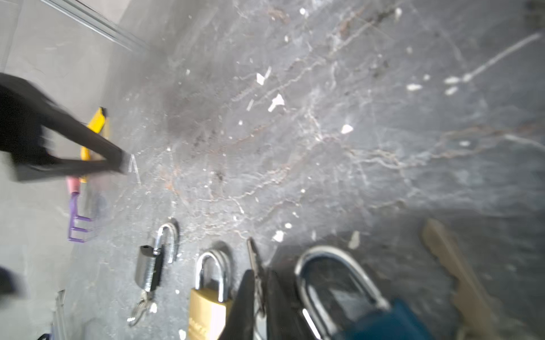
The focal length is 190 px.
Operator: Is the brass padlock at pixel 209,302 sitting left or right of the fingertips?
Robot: Going by the photo, left.
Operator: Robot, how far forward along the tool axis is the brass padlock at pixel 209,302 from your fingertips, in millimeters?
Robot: Estimated 7 millimeters.
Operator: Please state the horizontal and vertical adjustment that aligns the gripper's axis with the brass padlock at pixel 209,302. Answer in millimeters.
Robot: Move 29 millimeters to the left and 30 millimeters down.
